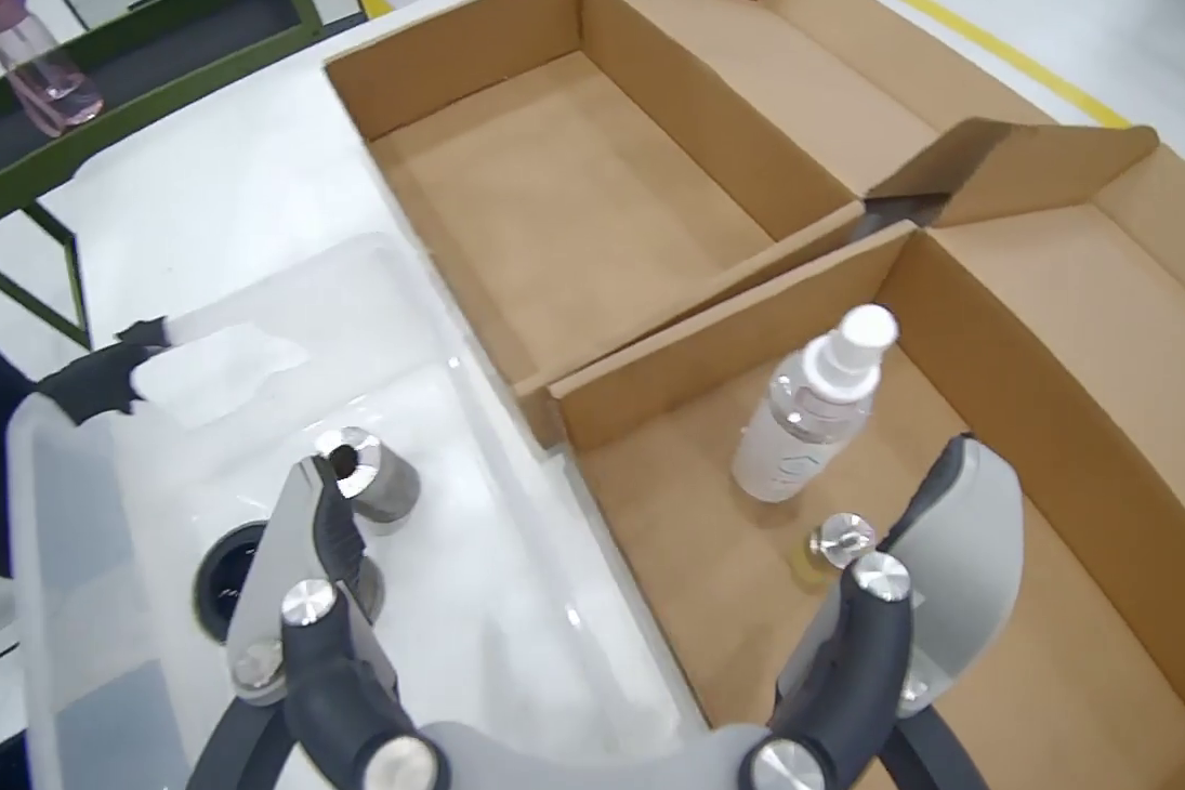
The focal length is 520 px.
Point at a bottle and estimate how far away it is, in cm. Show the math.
Location: (815, 406)
Opposite edges: (772, 379), (862, 425)
Span in pixels = sqrt((862 - 772)^2 + (425 - 379)^2) = 101 px
Actual span: about 3.8 cm
Distance = focal length * actual span / span in pixels = 520 * 3.8 / 101 = 19.6 cm
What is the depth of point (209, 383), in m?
0.259
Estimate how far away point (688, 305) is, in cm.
25.0
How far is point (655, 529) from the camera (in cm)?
27.2
